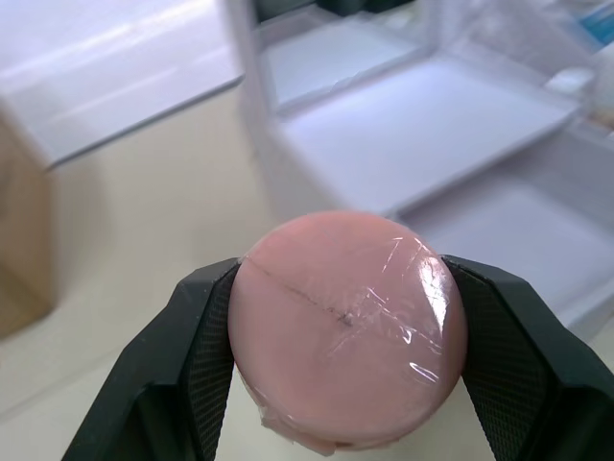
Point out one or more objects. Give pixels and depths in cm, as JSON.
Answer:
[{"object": "round pink makeup sponge", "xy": [347, 331], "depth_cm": 7.6}]

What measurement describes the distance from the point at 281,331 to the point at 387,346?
0.021 m

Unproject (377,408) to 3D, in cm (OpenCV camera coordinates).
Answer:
(1.4, 3.4, 6.9)

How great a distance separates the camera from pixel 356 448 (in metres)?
0.070

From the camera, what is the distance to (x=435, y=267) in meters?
0.083

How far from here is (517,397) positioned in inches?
2.46

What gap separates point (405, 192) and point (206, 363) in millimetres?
164

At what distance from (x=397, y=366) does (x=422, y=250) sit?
2.6 cm

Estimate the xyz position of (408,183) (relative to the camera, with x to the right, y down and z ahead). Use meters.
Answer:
(0.058, -0.024, 0.211)

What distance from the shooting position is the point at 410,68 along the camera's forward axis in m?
0.299

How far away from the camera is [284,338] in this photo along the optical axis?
76 mm

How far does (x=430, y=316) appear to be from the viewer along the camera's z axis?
0.254ft

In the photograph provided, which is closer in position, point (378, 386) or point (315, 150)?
point (378, 386)

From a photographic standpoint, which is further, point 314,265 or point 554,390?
point 314,265

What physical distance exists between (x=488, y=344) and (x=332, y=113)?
236 mm

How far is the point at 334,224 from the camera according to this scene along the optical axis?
9.0cm

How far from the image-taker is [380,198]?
208 millimetres

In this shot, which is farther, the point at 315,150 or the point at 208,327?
the point at 315,150
